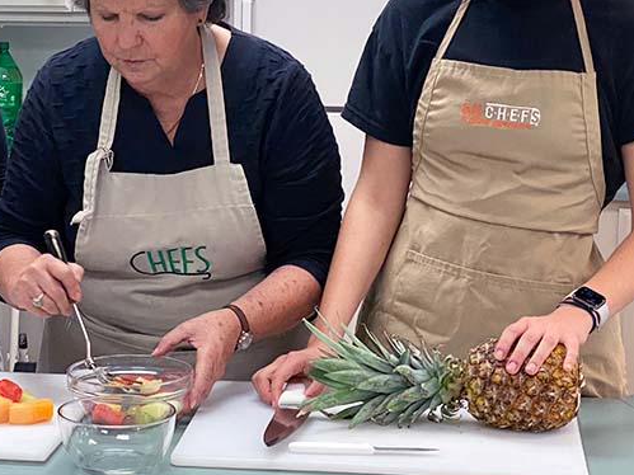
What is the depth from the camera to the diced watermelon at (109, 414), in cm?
137.2
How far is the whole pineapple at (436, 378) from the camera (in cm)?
143.8
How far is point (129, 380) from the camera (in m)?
1.476
